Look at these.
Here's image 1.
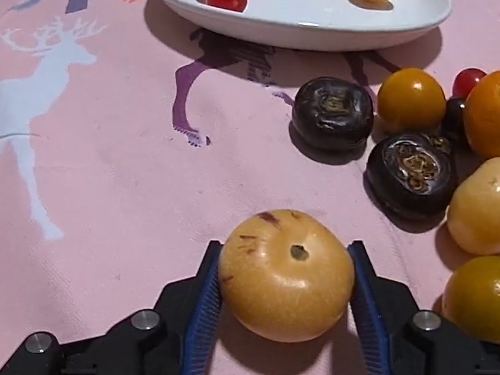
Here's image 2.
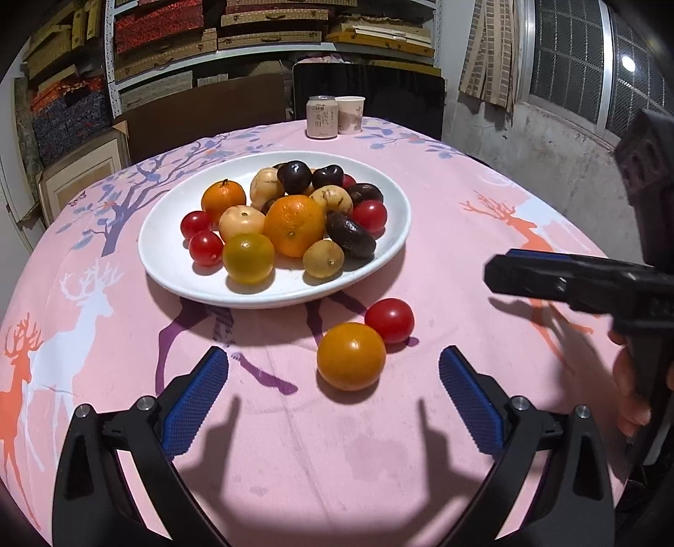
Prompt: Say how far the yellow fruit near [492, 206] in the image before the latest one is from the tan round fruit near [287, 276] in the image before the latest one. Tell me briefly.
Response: Straight line: 0.084m.

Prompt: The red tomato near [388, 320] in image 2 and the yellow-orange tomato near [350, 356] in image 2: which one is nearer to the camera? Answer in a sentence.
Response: Pretty sure it's the yellow-orange tomato.

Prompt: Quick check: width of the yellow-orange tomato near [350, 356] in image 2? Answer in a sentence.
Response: It measures about 0.035m.

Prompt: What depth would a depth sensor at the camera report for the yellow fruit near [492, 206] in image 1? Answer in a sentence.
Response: I'd estimate 0.123m.

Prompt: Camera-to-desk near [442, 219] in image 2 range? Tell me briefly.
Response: 0.269m or so.

